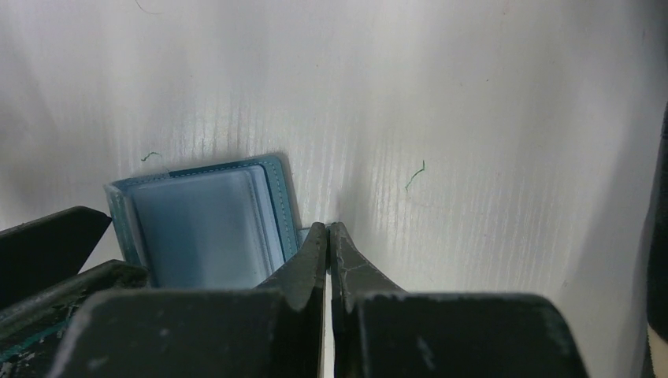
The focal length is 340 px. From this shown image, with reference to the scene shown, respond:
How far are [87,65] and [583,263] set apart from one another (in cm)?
27.6

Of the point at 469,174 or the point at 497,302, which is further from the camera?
the point at 469,174

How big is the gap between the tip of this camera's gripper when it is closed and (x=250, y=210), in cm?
4.9

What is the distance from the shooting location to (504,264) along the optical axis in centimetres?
18.5

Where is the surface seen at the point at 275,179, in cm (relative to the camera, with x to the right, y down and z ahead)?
(-2.9, -0.6, 17.3)

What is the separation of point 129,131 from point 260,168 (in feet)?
0.23

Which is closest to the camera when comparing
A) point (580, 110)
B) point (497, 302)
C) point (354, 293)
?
point (497, 302)

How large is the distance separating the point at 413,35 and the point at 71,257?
0.18m

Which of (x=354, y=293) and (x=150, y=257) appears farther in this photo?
(x=150, y=257)

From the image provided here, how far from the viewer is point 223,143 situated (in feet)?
0.56

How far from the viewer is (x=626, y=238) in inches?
7.15

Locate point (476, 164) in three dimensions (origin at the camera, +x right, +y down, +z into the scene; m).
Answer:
(0.074, -0.013, 0.174)

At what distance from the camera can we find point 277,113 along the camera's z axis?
0.17m

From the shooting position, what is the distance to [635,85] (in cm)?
16.5

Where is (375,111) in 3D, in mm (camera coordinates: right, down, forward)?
(21, -39, 168)

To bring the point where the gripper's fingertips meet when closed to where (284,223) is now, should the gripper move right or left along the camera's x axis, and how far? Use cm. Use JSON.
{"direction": "left", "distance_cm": 2.3}

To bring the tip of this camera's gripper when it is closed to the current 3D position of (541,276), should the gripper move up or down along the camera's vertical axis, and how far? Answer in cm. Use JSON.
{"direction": "down", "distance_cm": 3.1}

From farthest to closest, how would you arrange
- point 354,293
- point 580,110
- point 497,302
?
point 580,110, point 354,293, point 497,302

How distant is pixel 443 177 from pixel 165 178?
0.466 ft

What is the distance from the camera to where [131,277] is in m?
0.11

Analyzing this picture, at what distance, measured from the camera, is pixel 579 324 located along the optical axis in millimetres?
193

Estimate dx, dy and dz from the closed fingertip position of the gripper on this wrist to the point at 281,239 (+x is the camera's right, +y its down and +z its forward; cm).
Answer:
(-2.5, 0.9, 3.0)

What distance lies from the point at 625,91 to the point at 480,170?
0.258ft

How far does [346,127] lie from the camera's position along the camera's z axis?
0.557ft

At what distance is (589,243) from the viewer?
0.18 metres

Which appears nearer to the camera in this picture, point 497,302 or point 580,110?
point 497,302

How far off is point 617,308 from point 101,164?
291mm
